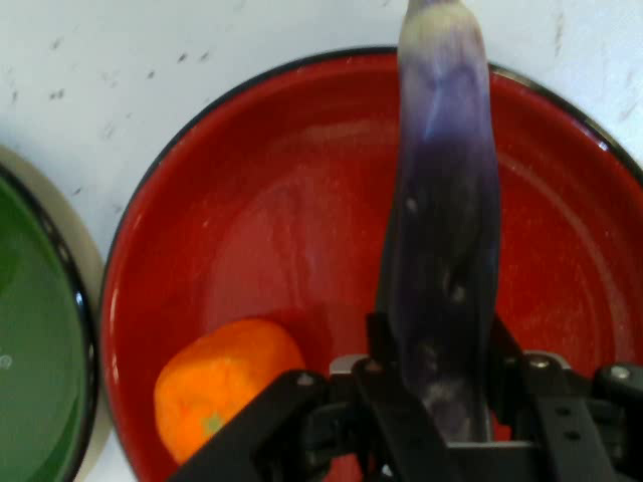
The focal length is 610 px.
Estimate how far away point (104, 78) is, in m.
0.303
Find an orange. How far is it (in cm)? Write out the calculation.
Position in the image: (223, 384)
Edges: (155, 427), (282, 327)
Apparent span = √((282 − 155)² + (427 − 327)²) = 162 px
Physical span ≈ 6.8 cm
Depth = focal length × physical span / apparent span = 610 × 6.8 / 162 = 25.6 cm
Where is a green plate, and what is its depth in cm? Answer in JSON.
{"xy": [30, 342], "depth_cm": 32.3}
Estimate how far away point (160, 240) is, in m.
0.275
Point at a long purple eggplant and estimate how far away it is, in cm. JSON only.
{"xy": [442, 231], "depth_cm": 15.9}
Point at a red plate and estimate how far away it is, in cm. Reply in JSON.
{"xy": [262, 211], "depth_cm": 28.2}
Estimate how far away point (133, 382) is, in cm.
28.3
